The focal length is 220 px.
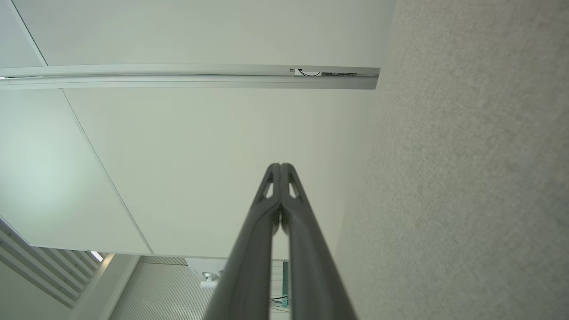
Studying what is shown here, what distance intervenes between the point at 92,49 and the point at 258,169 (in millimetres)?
644

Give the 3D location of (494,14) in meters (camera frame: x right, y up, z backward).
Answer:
(0.142, 0.096, -0.137)

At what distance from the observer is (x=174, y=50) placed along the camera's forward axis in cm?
61.7

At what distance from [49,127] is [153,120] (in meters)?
0.44

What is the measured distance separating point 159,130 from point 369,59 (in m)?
0.73

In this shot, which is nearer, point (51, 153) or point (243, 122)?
point (243, 122)

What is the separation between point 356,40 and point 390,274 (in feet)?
1.83

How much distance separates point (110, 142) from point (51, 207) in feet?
2.23

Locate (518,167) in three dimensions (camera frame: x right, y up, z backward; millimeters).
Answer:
(138, -6, -121)

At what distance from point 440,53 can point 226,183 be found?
0.85 meters

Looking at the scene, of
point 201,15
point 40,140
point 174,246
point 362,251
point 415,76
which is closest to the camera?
point 415,76

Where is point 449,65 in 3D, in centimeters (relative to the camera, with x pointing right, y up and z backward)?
(14.0, 7.7, -18.0)

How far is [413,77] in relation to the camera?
9.32 inches

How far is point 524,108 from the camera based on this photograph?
0.12 m

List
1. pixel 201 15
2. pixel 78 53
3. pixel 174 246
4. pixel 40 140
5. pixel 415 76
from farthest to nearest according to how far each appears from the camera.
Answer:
1. pixel 174 246
2. pixel 40 140
3. pixel 78 53
4. pixel 201 15
5. pixel 415 76

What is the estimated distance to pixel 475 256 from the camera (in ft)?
0.49

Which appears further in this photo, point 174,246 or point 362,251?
point 174,246

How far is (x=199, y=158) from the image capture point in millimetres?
846

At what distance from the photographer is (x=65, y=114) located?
0.75 metres

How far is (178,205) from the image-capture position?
101.8 cm

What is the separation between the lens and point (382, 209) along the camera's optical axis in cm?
29.9

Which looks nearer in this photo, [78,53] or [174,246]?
[78,53]

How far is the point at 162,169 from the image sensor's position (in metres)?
0.89
